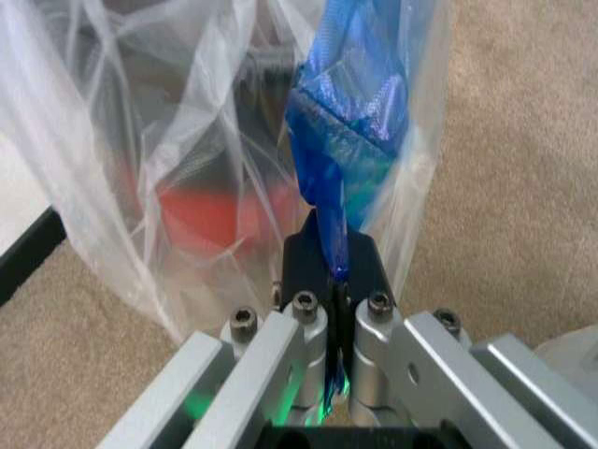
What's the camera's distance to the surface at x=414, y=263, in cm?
Its depth is about 42.5 centimetres.
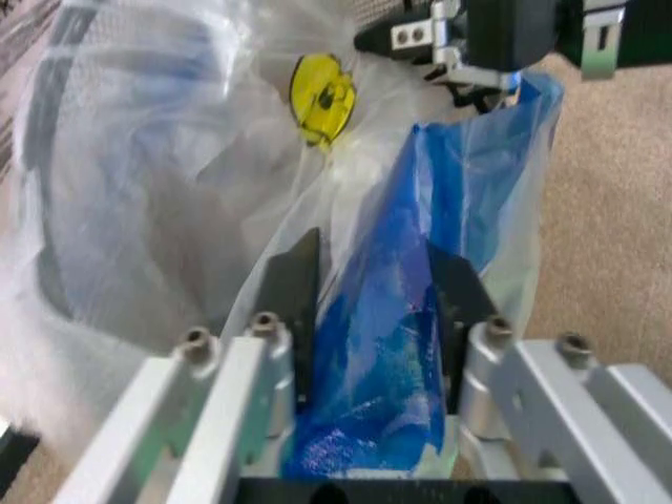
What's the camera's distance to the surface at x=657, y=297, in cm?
Its depth is about 44.8 centimetres.
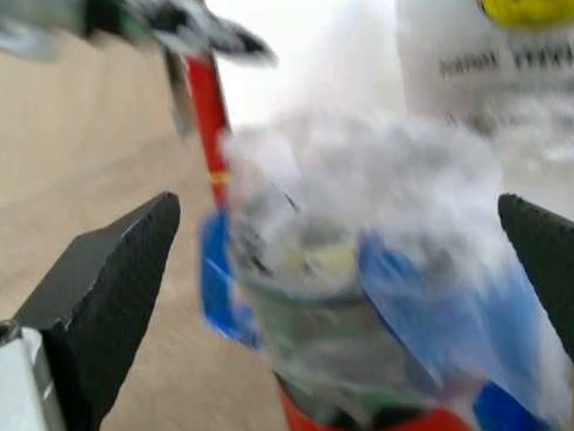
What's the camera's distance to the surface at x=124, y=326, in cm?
Its depth is about 9.1 centimetres.
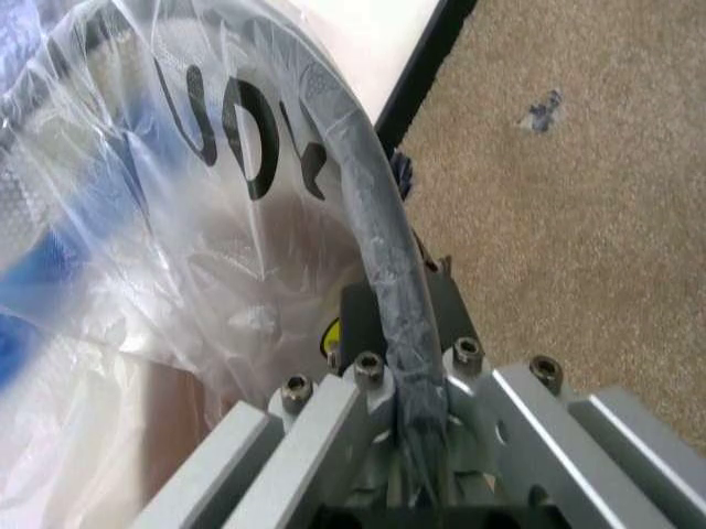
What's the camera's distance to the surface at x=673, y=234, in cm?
Its depth is about 28.9 centimetres.
